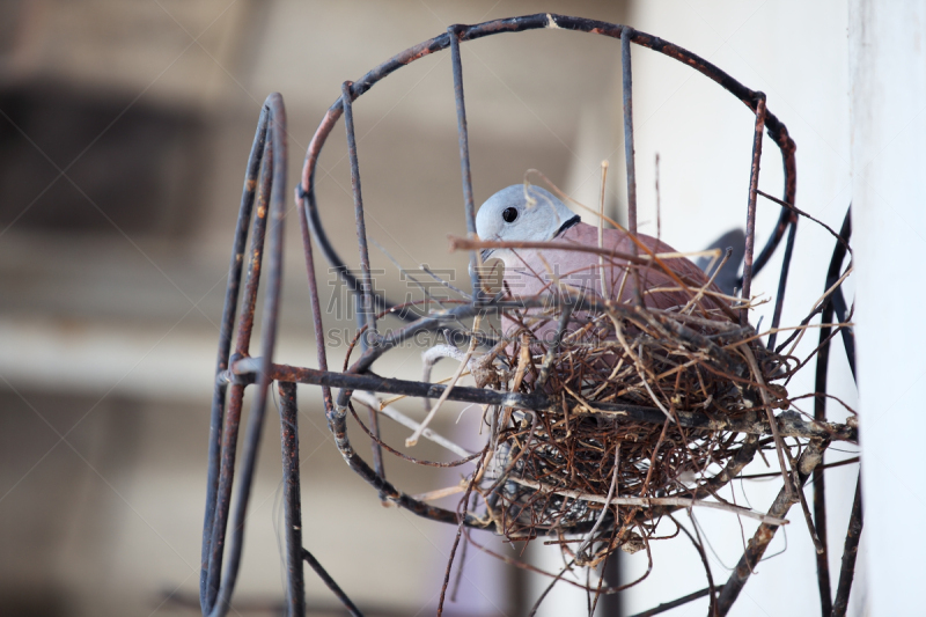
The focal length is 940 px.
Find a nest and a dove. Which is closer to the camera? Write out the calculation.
Nest: pixel (601, 439), depth: about 43.2 cm
Dove: pixel (578, 265), depth: about 48.7 cm
Depths: 43.2 < 48.7
Answer: nest
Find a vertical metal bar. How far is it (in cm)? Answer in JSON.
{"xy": [227, 344], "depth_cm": 48.7}
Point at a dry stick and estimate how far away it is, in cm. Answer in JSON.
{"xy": [652, 502], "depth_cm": 42.8}
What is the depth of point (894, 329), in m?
0.38
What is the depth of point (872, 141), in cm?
38.9
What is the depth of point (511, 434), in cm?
44.4
